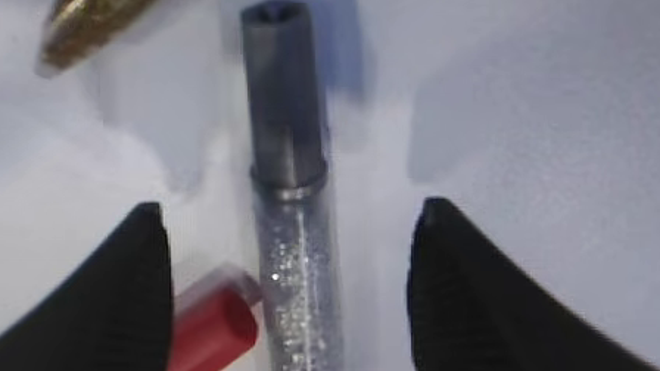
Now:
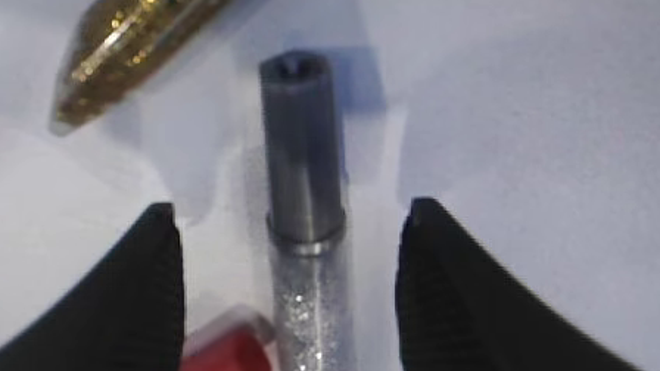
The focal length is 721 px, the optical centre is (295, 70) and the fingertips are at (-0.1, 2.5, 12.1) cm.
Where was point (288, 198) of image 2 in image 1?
[269, 143]
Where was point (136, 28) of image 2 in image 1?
out of view
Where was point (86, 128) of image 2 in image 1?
[71, 73]
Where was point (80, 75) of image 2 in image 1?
[65, 17]
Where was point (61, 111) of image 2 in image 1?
[46, 52]
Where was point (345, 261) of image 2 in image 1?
[327, 210]
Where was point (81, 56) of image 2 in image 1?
out of view
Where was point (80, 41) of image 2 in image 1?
out of view
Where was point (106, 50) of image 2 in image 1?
out of view
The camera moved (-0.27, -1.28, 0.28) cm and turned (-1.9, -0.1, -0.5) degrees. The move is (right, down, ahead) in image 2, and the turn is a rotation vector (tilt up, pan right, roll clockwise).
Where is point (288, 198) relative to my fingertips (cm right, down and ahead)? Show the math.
Match in image 1: (269, 143)
Lens distortion: small
With the camera's turn undone = (269, 143) rotated by (1.9, 0.1, 0.5) degrees = (270, 119)
Shift in y = 119 - 198 = -79 px
Pixels from centre = 119 - 70 = 49 px
Depth = (focal length * move down - pixels from centre * move ahead) / shift = (721 * (-1.28) - 49 * 0.28) / (-79) = (-922.88 - 13.72) / (-79) = -936.6 / (-79) = 11.9 cm
Right of the camera = (x - centre x) * depth / focal length = (288 - 295) * 11.9 / 721 = -0.1 cm
Down from the camera = (y - centre y) * depth / focal length = (198 - 70) * 11.9 / 721 = 2.1 cm
Offset = (right, down, depth) - fingertips = (-0.1, 2.1, 11.9) - (-0.1, 2.5, 12.1) = (0.0, -0.4, -0.2) cm
If I closed now, would that point be between the fingertips? yes
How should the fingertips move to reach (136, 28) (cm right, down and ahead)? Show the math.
Match in image 1: out of view, so can't triangulate
Depth ≈ 10.2 cm
Right of the camera = (x - centre x) * depth / focal length = (136 - 295) * 10.2 / 721 = -2.2 cm
Down from the camera = (y - centre y) * depth / focal length = (28 - 70) * 10.2 / 721 = -0.6 cm
Offset = (right, down, depth) - fingertips = (-2.2, -0.6, 10.2) - (-0.1, 2.5, 12.1) = (-2.1, -3.1, -1.9) cm
If I closed now, would that point be between the fingertips? no
